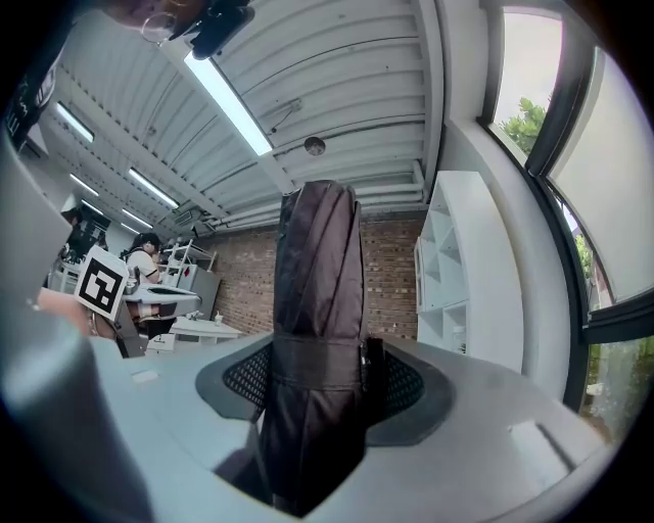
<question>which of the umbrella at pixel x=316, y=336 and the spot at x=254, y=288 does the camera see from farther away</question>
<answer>The spot at x=254, y=288</answer>
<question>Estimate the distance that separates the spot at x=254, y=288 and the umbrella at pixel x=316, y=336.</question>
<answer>2.39 meters</answer>
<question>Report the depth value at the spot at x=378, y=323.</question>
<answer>1.46 meters</answer>
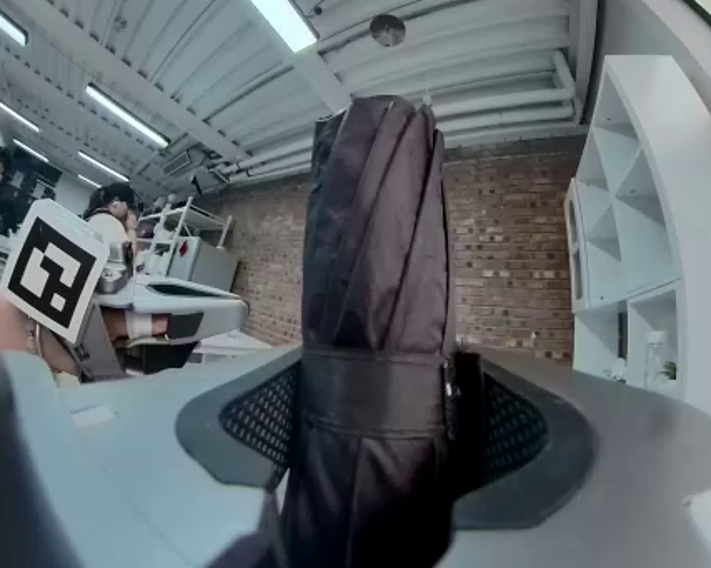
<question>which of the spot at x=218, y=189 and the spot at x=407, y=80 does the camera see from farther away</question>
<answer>The spot at x=218, y=189</answer>
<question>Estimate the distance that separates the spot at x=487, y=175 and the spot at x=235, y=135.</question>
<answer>2.92 meters</answer>
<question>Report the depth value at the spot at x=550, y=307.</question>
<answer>1.22 meters</answer>
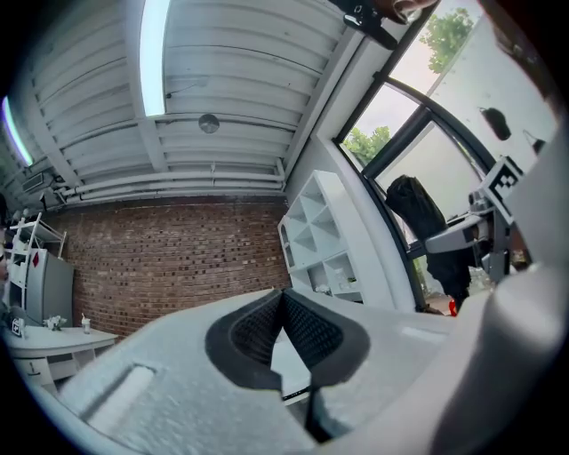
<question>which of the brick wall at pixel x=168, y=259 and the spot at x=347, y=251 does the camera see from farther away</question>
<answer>The brick wall at pixel x=168, y=259</answer>
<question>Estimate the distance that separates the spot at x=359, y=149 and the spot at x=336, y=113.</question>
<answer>0.50 meters</answer>
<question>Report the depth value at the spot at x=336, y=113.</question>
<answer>1.20 meters</answer>
